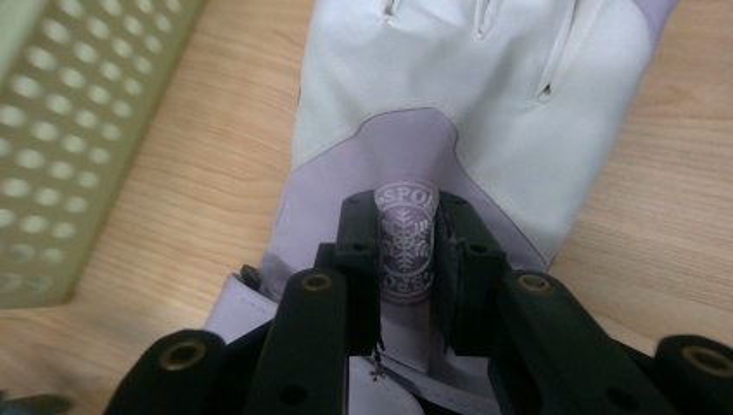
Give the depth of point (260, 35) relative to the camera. 23.9 cm
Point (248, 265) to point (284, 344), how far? 15.0 cm
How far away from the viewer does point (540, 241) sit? 11.7 cm
